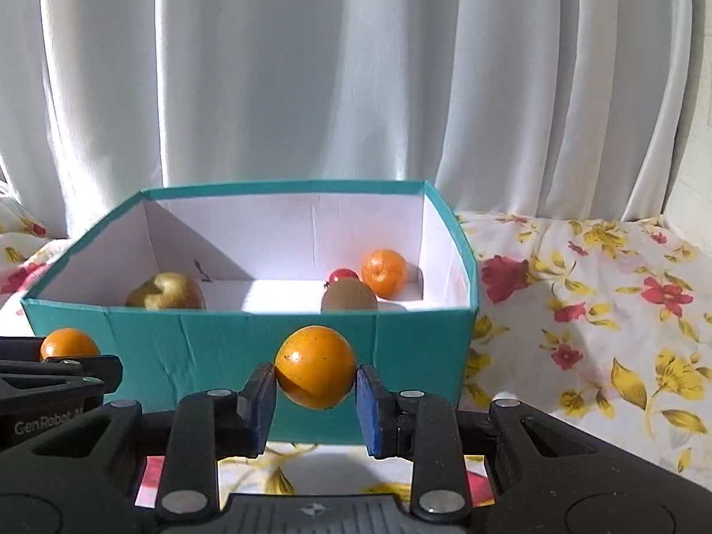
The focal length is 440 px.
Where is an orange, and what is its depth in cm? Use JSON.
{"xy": [383, 269], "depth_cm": 40.2}
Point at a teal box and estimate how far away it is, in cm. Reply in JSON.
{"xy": [260, 246], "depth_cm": 44.1}
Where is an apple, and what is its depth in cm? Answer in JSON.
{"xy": [168, 290], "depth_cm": 34.9}
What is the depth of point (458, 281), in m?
0.29
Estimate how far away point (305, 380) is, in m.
0.13
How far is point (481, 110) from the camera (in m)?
0.48
